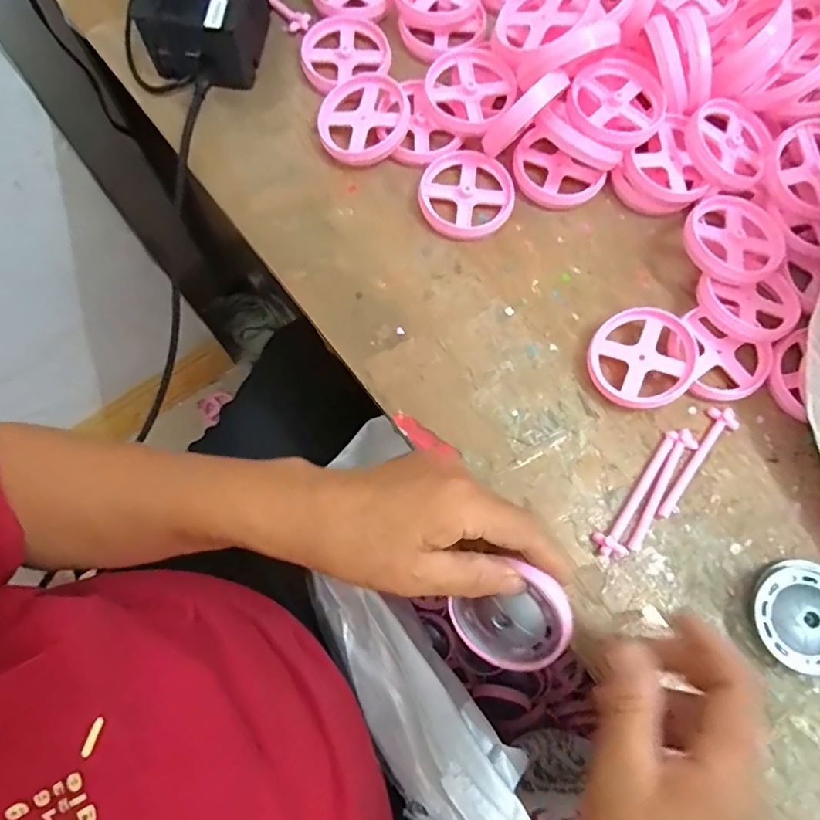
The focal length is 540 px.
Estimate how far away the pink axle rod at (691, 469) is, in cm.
33.6
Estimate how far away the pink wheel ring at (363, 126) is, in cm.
37.5
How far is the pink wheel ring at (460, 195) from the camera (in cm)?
37.1
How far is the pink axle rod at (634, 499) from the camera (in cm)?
32.9
